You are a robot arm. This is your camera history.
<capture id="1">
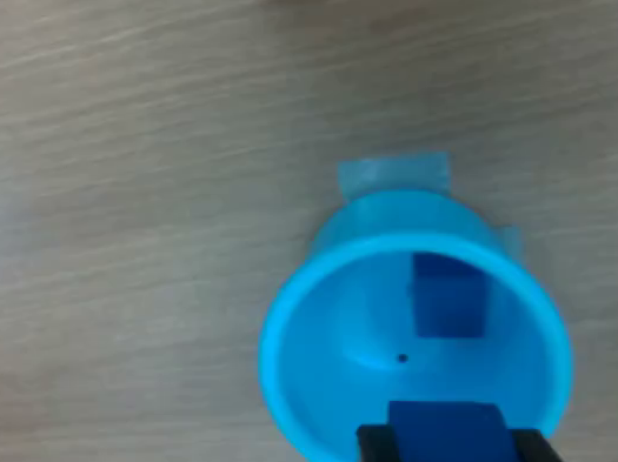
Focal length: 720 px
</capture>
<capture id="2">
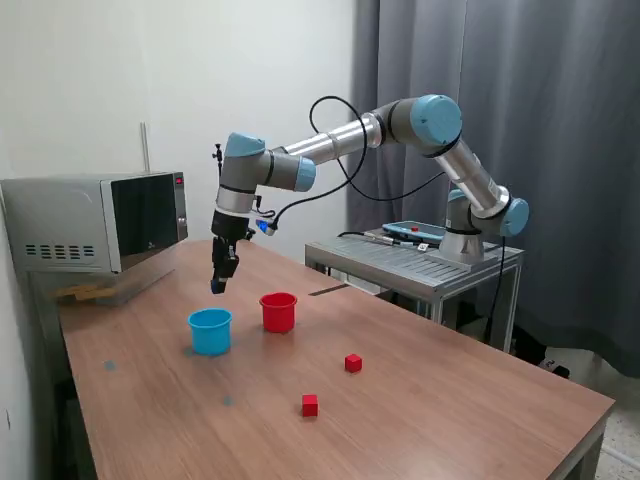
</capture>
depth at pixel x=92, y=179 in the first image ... 0.30 m
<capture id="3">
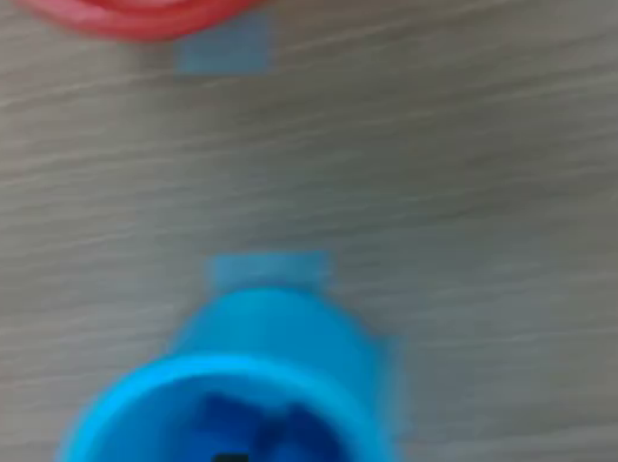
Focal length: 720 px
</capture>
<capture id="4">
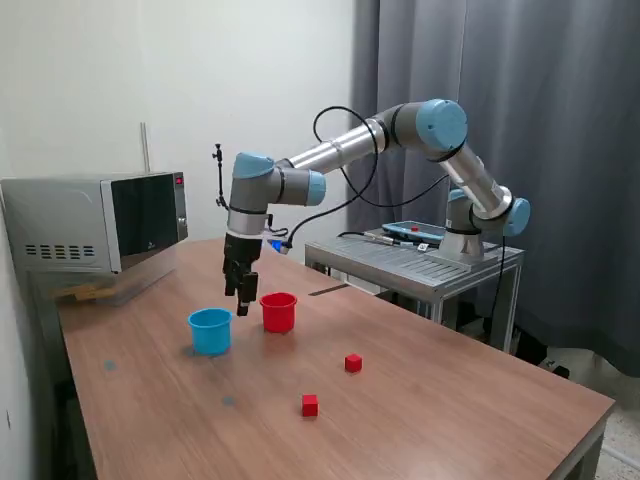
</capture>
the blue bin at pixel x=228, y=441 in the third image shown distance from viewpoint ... 0.27 m
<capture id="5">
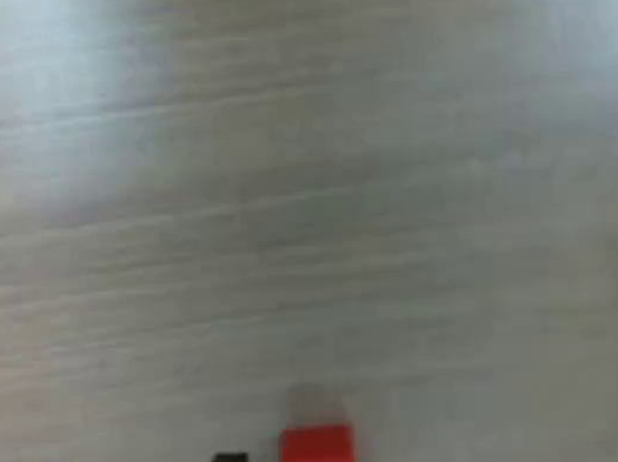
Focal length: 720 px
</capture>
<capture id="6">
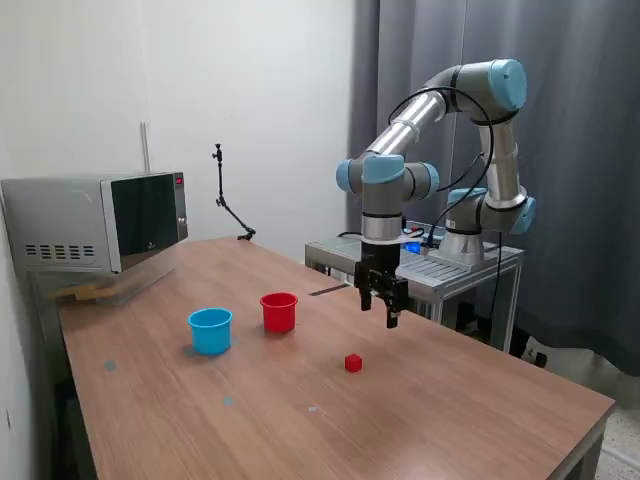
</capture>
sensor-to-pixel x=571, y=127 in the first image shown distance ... 0.27 m
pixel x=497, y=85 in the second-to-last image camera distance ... 0.25 m
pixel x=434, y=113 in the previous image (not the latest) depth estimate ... 0.25 m
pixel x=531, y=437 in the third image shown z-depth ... 0.27 m
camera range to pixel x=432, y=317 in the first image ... 0.28 m
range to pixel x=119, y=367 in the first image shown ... 0.33 m
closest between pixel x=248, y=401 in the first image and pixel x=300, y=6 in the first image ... pixel x=300, y=6 in the first image
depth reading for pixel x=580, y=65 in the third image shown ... 0.23 m
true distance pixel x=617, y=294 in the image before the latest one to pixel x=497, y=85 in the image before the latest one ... 0.09 m
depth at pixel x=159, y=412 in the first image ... 0.34 m
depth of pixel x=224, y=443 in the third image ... 0.26 m
